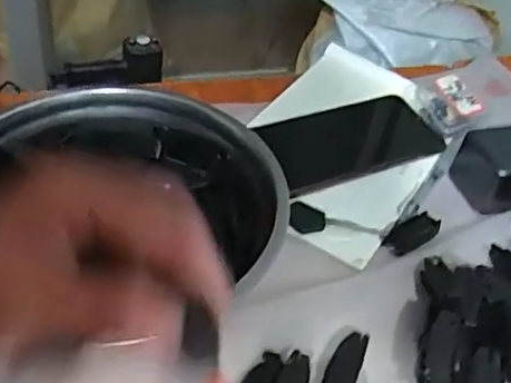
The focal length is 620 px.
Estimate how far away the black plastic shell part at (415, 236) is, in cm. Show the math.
Opposite edges: (389, 247), (438, 219)
True size ≈ 4.1 cm
Apparent size = √((438 - 389)² + (247 - 219)²) = 56 px
Distance from the camera = focal length · true size / apparent size = 620 · 4.1 / 56 = 45.4 cm
